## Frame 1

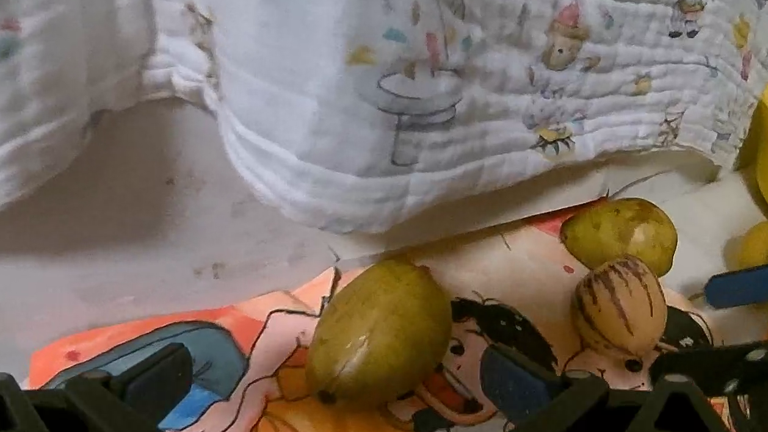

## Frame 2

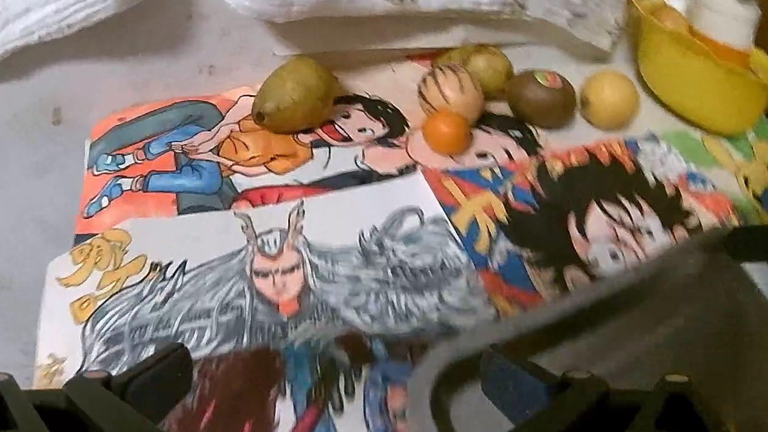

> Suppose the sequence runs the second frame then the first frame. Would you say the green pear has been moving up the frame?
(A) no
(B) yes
A
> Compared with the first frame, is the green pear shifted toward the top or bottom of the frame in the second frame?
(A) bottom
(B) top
B
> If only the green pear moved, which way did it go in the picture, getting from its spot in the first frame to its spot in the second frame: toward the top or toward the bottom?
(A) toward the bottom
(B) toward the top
B
